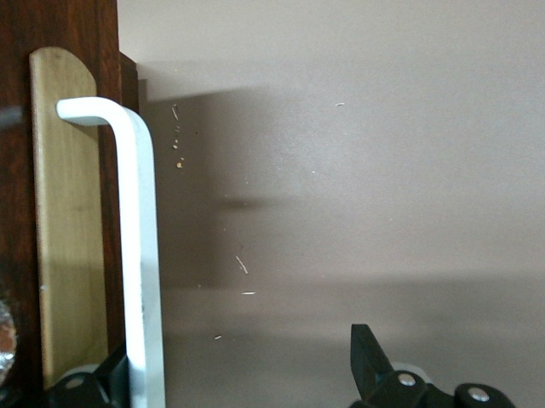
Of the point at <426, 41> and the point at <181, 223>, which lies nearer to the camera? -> point at <426, 41>
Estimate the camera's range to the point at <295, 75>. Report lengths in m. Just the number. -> 0.261
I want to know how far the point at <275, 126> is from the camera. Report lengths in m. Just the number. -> 0.265
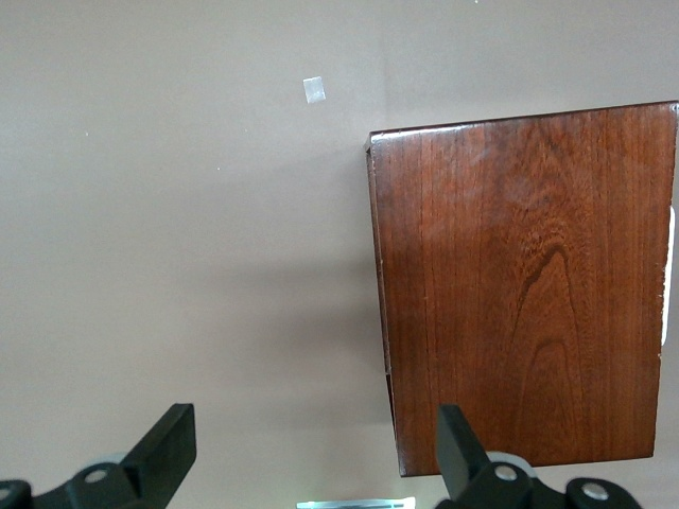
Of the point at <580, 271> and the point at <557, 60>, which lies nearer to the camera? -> point at <580, 271>
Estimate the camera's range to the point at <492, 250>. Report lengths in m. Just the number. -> 0.366
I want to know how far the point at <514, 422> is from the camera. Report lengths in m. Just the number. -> 0.405
